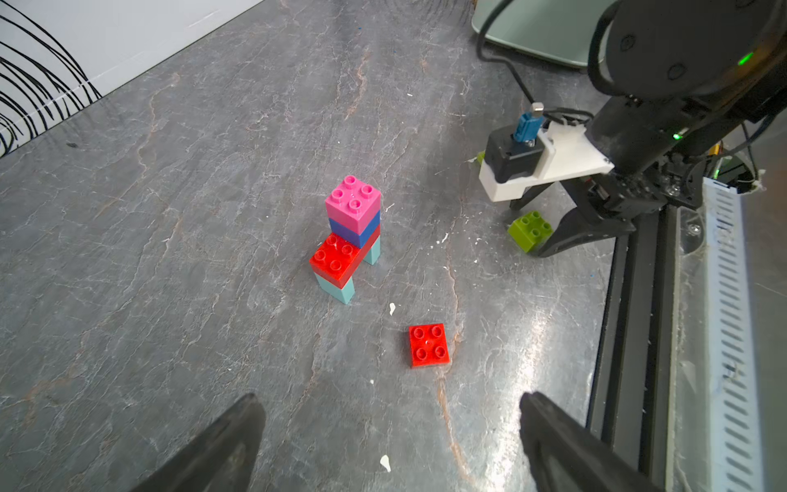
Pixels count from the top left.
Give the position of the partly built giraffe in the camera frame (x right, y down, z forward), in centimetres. [-3.3, -0.7, 23.1]
